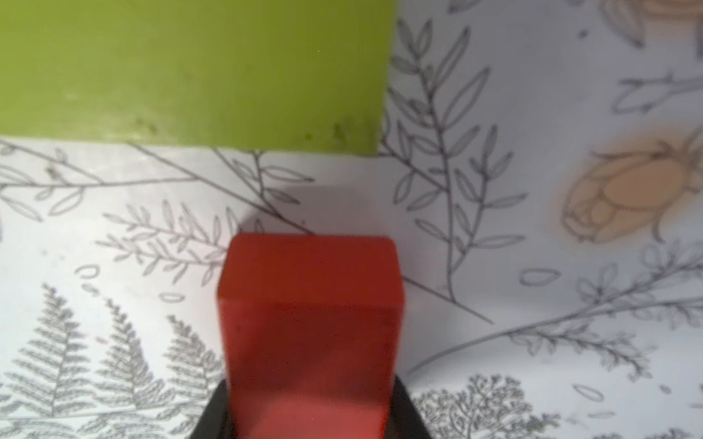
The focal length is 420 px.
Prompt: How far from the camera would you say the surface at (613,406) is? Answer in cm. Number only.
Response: 11.7

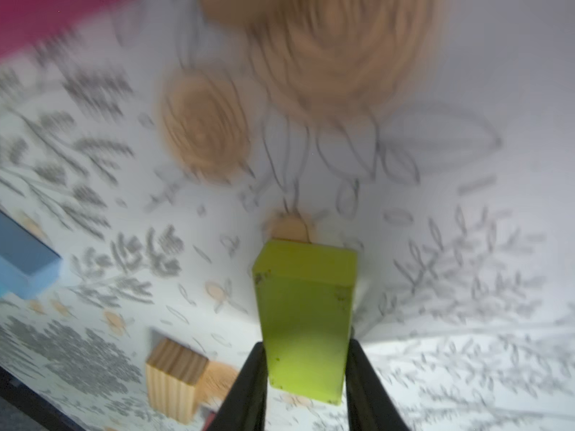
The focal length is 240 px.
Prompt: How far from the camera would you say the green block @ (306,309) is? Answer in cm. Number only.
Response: 7.3

